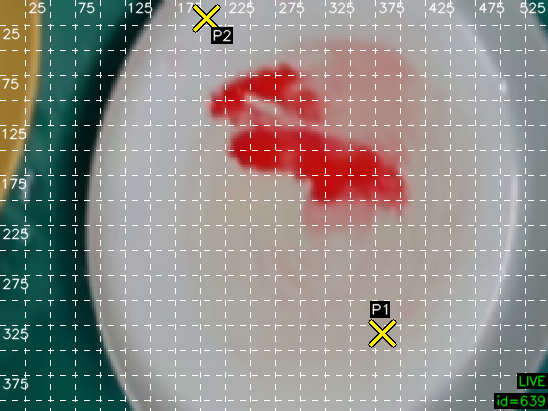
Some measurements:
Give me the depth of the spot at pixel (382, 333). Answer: 27.6cm
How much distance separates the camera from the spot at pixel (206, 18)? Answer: 22.6cm
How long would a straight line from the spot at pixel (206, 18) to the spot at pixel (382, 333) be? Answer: 12.2cm
